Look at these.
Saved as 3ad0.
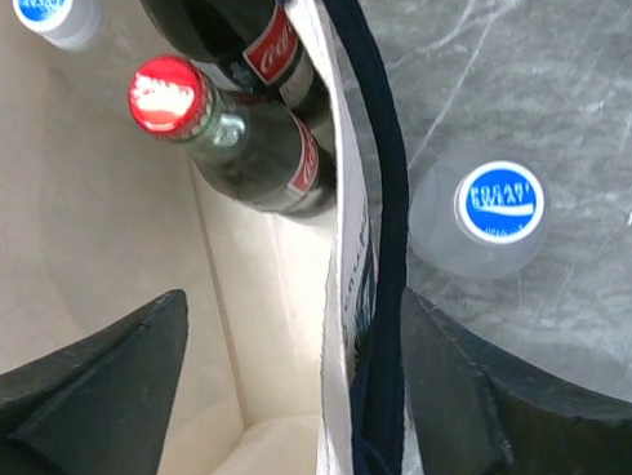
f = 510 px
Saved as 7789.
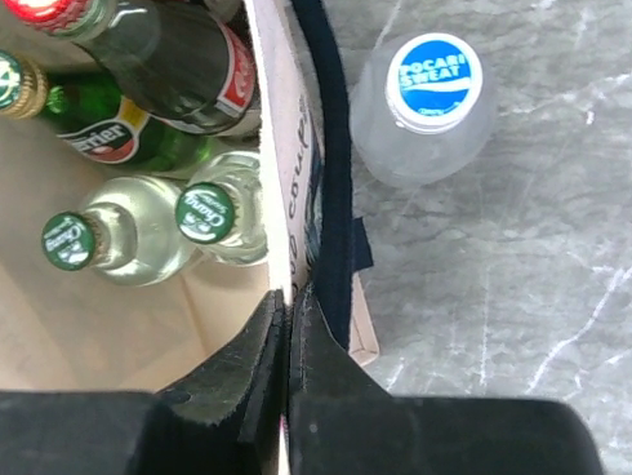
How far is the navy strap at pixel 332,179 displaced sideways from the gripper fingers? Seen from the wrist camera, the navy strap at pixel 332,179 is offset from the fingertips by 1.5 centimeters to the right.
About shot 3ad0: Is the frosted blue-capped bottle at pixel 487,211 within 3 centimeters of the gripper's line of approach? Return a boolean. False
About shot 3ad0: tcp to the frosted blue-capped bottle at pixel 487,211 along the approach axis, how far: Measured along the approach axis, the fingertips are short of the frosted blue-capped bottle at pixel 487,211 by 4.4 centimeters.
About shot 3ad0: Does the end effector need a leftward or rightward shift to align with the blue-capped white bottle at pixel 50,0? For alignment with the blue-capped white bottle at pixel 50,0, the direction of travel is left.
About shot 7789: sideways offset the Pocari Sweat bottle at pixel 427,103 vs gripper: Laterally, the Pocari Sweat bottle at pixel 427,103 lies away from the gripper tips by 4.4 centimeters to the right.
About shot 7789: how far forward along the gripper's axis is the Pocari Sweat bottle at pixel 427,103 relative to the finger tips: The axial distance from the jaws to the Pocari Sweat bottle at pixel 427,103 is 5.9 centimeters.
